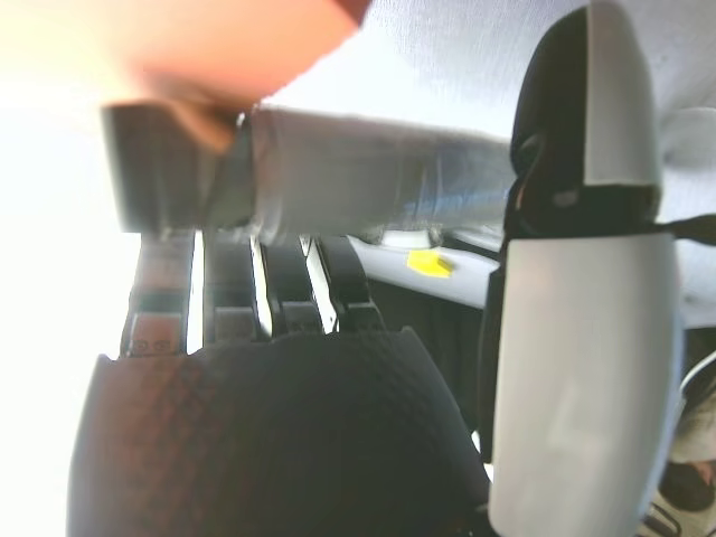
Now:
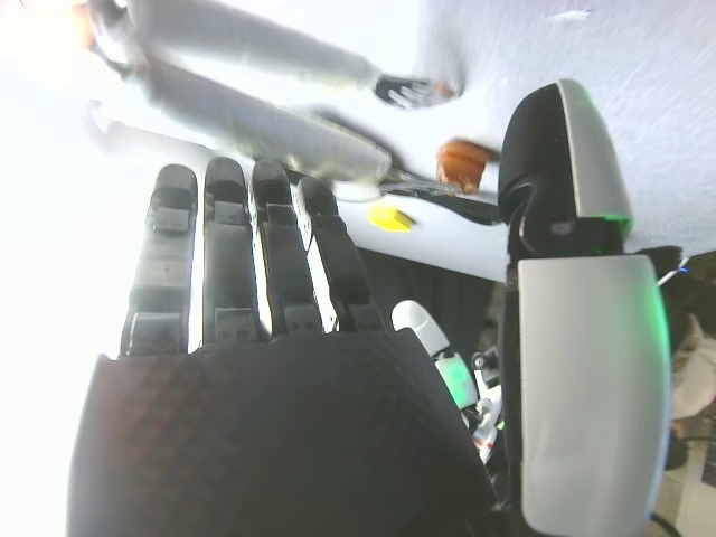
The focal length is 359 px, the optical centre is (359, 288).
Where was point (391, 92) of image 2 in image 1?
hidden
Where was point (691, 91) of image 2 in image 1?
out of view
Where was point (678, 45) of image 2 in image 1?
out of view
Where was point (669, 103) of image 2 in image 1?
out of view
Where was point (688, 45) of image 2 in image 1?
out of view
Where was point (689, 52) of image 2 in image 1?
out of view
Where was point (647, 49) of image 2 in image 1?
out of view
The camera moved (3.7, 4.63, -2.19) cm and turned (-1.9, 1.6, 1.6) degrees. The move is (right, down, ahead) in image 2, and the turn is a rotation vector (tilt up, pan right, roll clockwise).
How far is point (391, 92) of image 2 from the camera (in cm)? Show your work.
Same point in image 1: hidden, so can't triangulate
Depth ≈ 25.0 cm
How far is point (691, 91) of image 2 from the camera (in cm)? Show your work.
Same point in image 1: out of view, so can't triangulate
Depth ≈ 18.1 cm
